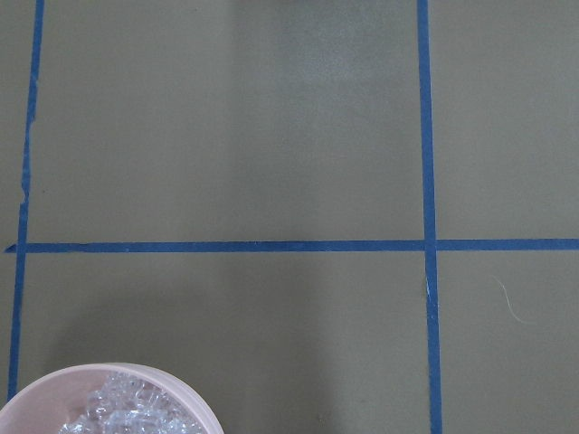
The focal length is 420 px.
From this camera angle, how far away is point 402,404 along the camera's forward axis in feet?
1.22

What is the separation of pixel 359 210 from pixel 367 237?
27 millimetres

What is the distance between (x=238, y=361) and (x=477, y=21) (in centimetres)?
39.6

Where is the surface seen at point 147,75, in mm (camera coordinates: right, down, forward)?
(-147, -144, 430)

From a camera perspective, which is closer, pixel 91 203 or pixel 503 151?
pixel 503 151

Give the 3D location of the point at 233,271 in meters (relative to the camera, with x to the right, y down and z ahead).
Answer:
(-0.054, 0.054, 0.401)

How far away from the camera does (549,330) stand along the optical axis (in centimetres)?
36.7

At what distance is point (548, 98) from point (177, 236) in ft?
1.23

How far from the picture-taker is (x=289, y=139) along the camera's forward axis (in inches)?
16.05

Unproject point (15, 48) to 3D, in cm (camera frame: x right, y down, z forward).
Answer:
(-29.7, -18.1, 45.0)

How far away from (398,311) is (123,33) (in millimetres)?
394

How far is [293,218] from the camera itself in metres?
0.40

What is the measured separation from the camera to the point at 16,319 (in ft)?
1.38

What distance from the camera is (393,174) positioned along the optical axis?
1.292 feet

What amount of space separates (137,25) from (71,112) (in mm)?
115

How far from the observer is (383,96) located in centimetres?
40.2

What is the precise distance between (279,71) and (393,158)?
14.2cm

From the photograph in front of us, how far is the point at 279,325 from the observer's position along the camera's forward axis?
391 millimetres

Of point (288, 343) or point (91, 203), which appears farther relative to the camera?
point (91, 203)

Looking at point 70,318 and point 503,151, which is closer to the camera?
point 503,151

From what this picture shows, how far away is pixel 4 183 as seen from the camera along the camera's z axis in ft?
1.43
